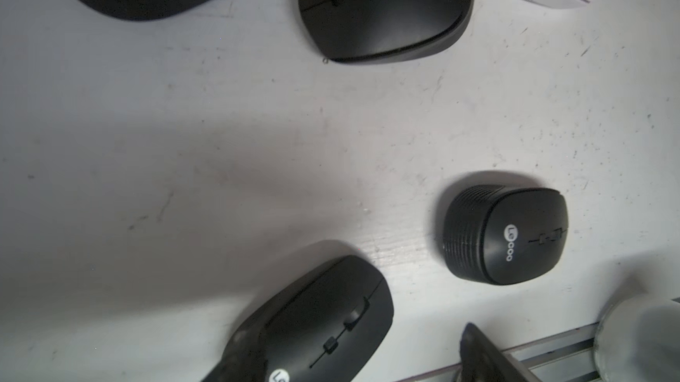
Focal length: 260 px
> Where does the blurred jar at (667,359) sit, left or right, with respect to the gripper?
right
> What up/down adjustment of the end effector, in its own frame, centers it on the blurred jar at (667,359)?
down 10.8 cm
